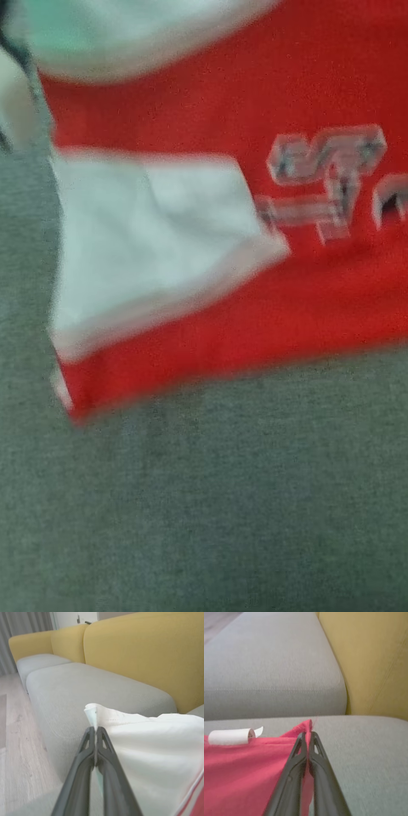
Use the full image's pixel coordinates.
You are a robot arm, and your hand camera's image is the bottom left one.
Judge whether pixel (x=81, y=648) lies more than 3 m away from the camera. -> no
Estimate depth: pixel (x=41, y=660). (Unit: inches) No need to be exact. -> approximately 63 in
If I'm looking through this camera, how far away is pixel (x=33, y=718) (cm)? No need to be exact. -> approximately 117 cm
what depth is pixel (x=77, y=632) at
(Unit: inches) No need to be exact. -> approximately 54 in
